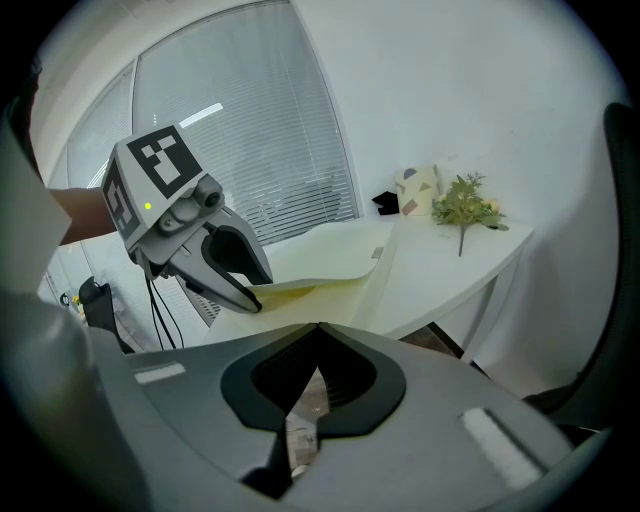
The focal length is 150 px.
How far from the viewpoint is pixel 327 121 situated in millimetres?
581

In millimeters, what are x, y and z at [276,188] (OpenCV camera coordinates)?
(-207, -292, 656)

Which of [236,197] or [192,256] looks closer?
[192,256]

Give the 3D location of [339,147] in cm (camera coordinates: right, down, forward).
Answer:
(8.6, -49.1, 62.9)

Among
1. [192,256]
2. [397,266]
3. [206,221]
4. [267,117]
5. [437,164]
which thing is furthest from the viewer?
[267,117]

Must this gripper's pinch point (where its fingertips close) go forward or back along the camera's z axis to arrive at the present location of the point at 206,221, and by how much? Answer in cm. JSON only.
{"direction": "forward", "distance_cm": 2.4}

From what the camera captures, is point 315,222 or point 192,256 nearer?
point 192,256

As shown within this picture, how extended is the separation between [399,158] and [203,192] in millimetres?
837

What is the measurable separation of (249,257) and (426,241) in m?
0.374

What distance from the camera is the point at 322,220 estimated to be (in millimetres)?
737

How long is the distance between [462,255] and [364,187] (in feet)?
1.791

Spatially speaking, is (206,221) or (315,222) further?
(315,222)

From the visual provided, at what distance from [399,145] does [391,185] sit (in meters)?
0.216

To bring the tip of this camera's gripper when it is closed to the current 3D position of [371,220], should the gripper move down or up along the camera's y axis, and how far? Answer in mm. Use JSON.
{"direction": "up", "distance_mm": 188}

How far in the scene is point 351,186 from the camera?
68.7 centimetres

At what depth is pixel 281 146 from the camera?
596mm

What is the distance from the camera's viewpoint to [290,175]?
646mm

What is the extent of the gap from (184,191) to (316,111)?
76.8 cm

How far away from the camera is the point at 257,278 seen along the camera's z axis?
0.576ft

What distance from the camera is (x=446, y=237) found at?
31.0 centimetres

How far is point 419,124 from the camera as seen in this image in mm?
455

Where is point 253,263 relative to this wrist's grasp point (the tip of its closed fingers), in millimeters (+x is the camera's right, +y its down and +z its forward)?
(-72, -39, 61)

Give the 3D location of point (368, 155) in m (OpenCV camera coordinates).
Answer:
(0.222, -0.451, 0.625)

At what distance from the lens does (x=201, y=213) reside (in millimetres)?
120

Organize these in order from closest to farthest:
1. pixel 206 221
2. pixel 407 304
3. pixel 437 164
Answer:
pixel 206 221
pixel 407 304
pixel 437 164

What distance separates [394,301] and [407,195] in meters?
0.491

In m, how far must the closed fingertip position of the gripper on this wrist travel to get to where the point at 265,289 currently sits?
0.069
